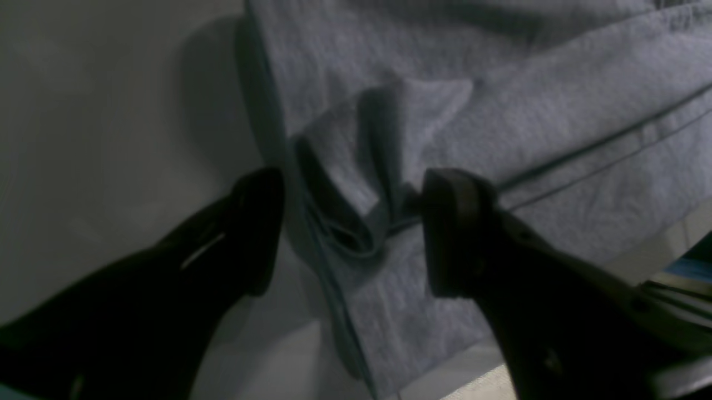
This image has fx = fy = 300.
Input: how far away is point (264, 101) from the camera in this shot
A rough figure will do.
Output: 14 centimeters
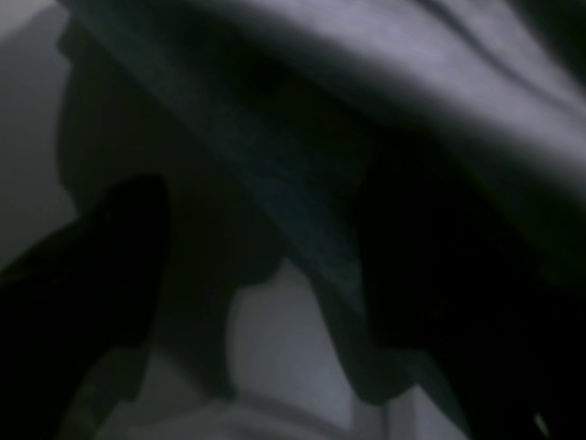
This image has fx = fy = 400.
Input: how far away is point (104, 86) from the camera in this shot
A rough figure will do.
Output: 11 centimeters
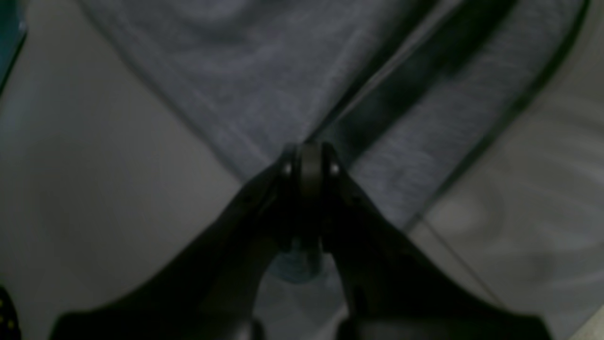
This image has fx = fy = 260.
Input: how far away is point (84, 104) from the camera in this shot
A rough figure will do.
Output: 25 centimeters
